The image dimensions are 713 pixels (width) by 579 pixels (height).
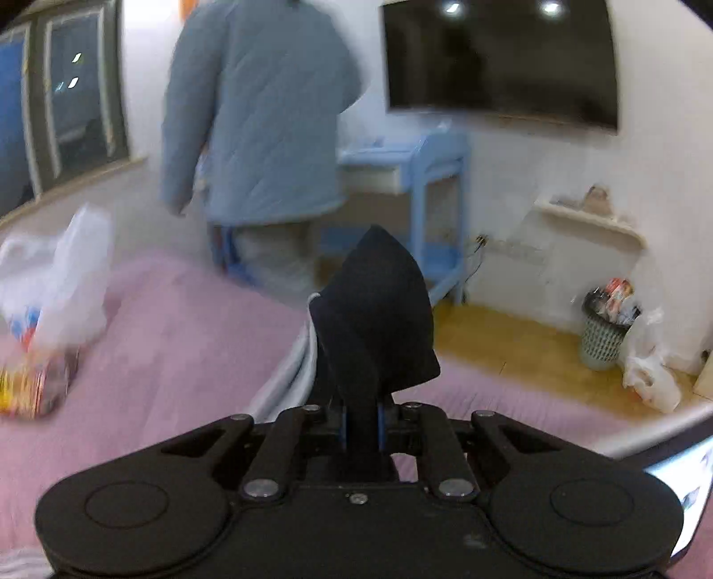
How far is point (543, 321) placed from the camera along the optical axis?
1.36 m

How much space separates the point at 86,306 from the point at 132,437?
0.38 meters

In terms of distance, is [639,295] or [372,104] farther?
[372,104]

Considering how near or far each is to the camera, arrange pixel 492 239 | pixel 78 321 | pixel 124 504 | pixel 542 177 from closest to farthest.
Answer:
pixel 124 504, pixel 78 321, pixel 542 177, pixel 492 239

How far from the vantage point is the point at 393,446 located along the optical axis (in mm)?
93

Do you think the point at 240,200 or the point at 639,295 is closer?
the point at 240,200

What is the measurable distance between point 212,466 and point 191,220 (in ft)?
6.80

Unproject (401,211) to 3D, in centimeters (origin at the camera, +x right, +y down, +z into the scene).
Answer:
(20.2, -49.1, 160.7)

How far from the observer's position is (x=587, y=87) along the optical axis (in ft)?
2.71

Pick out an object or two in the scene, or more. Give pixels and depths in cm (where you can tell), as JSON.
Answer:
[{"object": "blue desk", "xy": [414, 164], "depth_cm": 100.6}, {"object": "bin", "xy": [606, 324], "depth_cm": 97.3}, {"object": "sleeve cuff", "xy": [379, 311]}, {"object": "grey jacket", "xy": [258, 120]}]

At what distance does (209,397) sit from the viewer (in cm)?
44.8

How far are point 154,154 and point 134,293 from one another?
1209 millimetres

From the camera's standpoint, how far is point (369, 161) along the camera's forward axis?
39.82 inches

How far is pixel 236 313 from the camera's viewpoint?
2.104ft

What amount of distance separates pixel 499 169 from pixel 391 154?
0.56 meters

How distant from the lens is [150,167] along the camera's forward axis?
1.49 metres

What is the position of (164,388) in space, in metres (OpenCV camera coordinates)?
(-0.323, 0.129, 0.466)

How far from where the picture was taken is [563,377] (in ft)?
3.40
